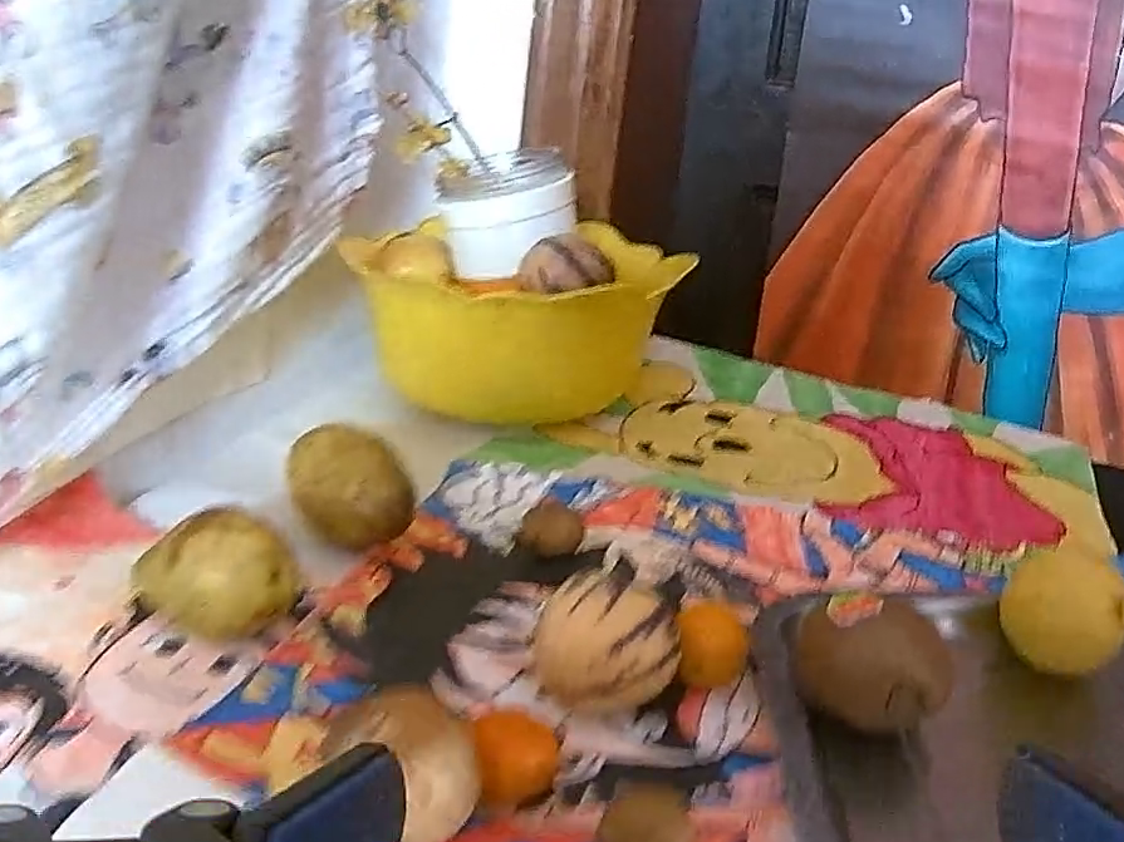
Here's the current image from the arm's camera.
If paper is unrolled rightward across the image from beyond both, which of the white jar or the brown fruit seen at <873, 664> vanishes under it first?
a: the brown fruit
b: the white jar
Answer: b
Applying a synthetic depth-of-field filter focused right near the lens, which would lose less detail, the striped melon-like fruit seen at <603, 636> or the white jar?
a: the striped melon-like fruit
b: the white jar
Answer: a
Suppose the white jar is moved to where the brown fruit seen at <873, 664> now sits. Which way does it go in the image, right or left?
a: left
b: right
Answer: b
In a depth map where nearer surfaces are rendered brighter, which of the brown fruit seen at <873, 664> or the white jar would appear darker?
a: the white jar
b: the brown fruit
Answer: a
To push the yellow lemon toward the striped melon-like fruit seen at <603, 636>, which side of the yellow lemon does my hand go on, left or right, from the camera's view?
a: left
b: right
Answer: b
Were the photo reflected across its horizontal midline, where would the yellow lemon end up, right or left?
a: left
b: right
Answer: b
